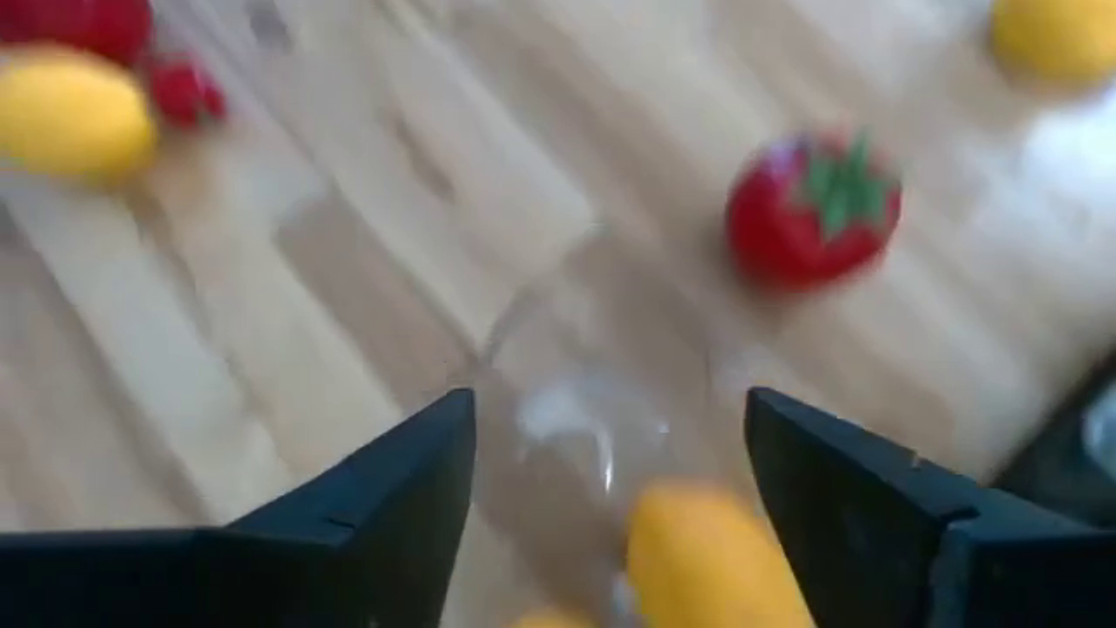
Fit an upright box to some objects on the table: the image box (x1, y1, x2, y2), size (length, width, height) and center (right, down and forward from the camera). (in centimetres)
red tomato: [725, 138, 902, 290]; [5.9, 5.8, 5.9]; [10.2, -3.6, 24.2] cm
red strawberry: [146, 59, 227, 129]; [4.4, 2.7, 2.5]; [-18.4, -11.1, 28.7] cm

